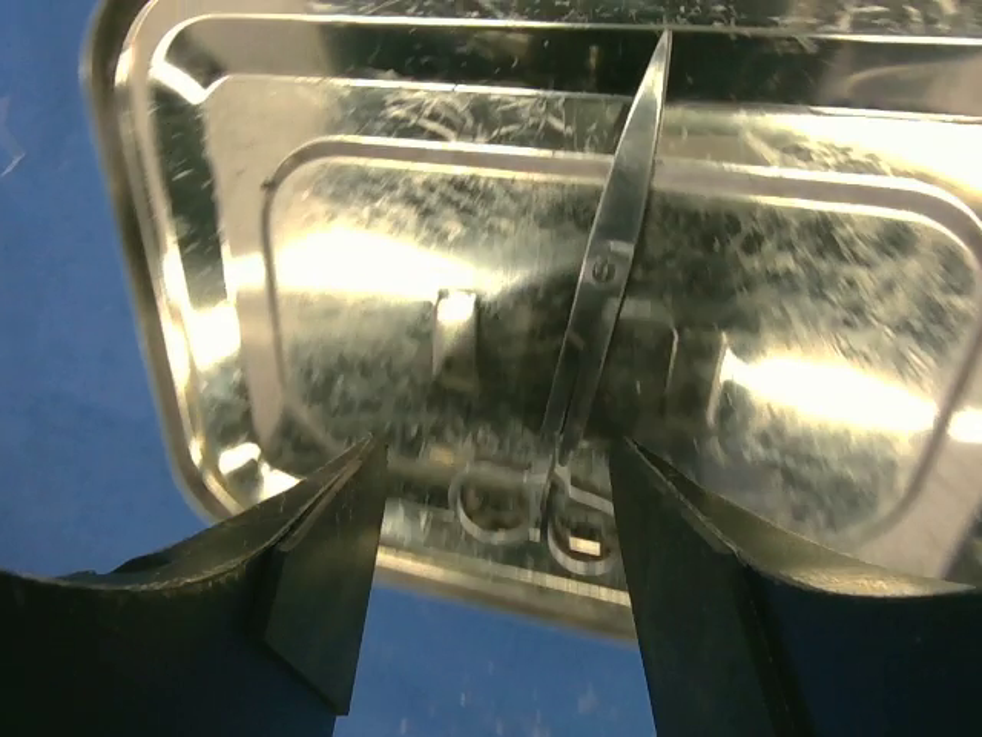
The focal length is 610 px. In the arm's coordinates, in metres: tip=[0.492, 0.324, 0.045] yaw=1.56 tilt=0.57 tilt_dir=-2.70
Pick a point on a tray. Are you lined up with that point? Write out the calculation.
Tray: pixel (385, 261)
Where the gripper would land: (514, 422)
Error right in the image ≈ -0.034 m
Error up in the image ≈ 0.043 m
Image right, in the arm's axes = (cos(yaw), sin(yaw)) = (cos(1.56), sin(1.56)) = (0.011, 1.000)
Image up, in the arm's axes = (-sin(yaw), cos(yaw)) = (-1.000, 0.011)
Move = error right × image right + error up × image up = -0.034 × (0.011, 1.000) + 0.043 × (-1.000, 0.011) = (-0.043, -0.034) m
Goal = tip + move = (0.492, 0.324) + (-0.043, -0.034) = (0.449, 0.290) m
Distance to move = √((-0.043)² + (-0.034)²) = 0.055 m
Lined up (within 0.02 m)? 0.055 ≥ 0.02, so no
